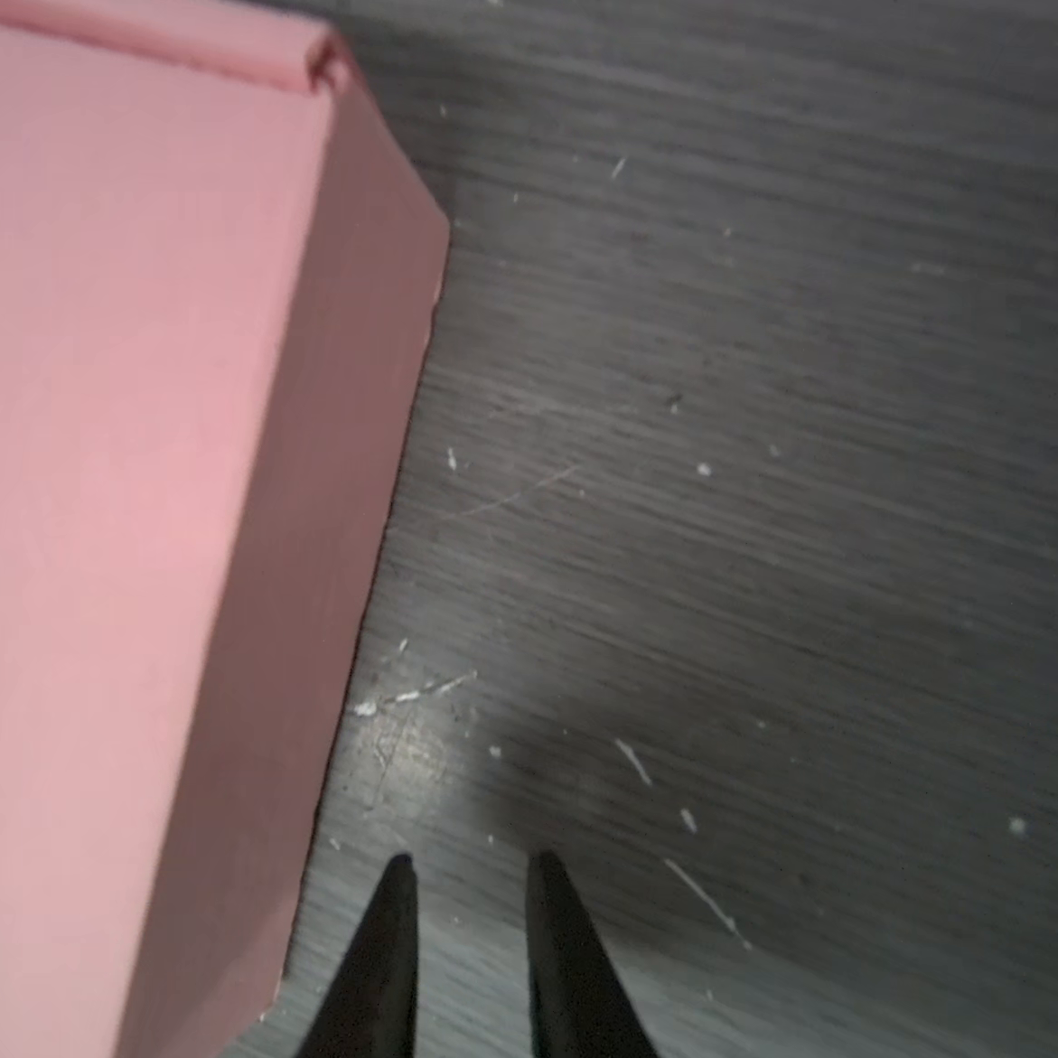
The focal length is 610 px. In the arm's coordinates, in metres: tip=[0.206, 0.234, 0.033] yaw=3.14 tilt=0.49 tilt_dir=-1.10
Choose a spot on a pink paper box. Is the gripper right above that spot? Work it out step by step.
Pink paper box: at (65, 228)
Spot straight below the gripper: (496, 814)
Gap right in the picture: about -0.048 m
Gap up in the picture: about 0.089 m
Picture right, in the arm's axes = (cos(yaw), sin(yaw)) = (cos(3.14), sin(3.14)) = (-1.000, 0.002)
Picture up, in the arm's axes = (-sin(yaw), cos(yaw)) = (-0.002, -1.000)
Move = gap right * picture right + gap up * picture up = -0.048 * (-1.000, 0.002) + 0.089 * (-0.002, -1.000) = (0.048, -0.089) m
Target = tip + move = (0.206, 0.234) + (0.048, -0.089) = (0.254, 0.145) m
Length of the move = sqrt(0.048^2 + (-0.089)^2) = 0.101 m
Lined up (within 0.02 m)? 0.101 >= 0.02, so no
